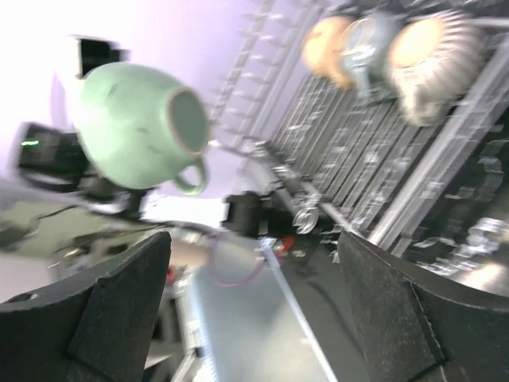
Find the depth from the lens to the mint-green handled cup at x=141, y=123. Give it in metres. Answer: Roughly 0.193 metres.
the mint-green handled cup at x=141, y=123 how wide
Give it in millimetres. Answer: Looks like 87 millimetres.
